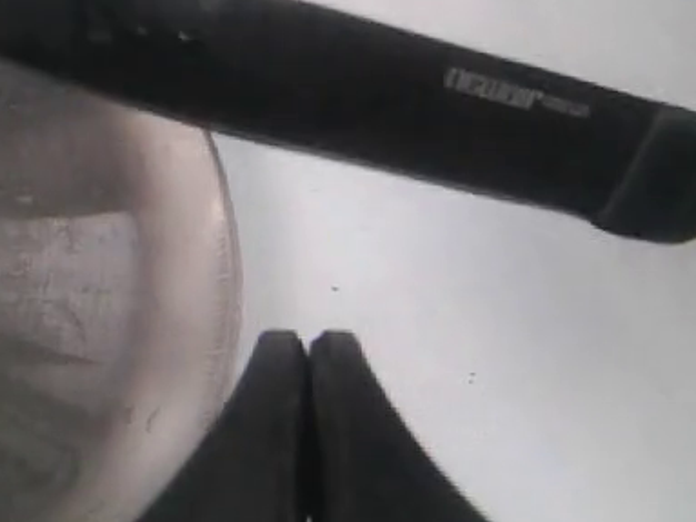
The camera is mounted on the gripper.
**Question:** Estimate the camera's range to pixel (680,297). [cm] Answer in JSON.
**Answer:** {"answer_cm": 41.8}

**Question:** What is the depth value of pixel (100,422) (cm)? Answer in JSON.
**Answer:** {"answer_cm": 21.7}

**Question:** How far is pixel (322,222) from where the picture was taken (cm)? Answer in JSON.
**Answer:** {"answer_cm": 30.0}

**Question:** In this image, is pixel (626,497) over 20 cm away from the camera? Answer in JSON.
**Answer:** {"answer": true}

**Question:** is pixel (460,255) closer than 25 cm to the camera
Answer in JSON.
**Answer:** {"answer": false}

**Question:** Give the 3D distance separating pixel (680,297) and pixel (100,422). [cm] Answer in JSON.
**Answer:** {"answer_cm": 29.0}

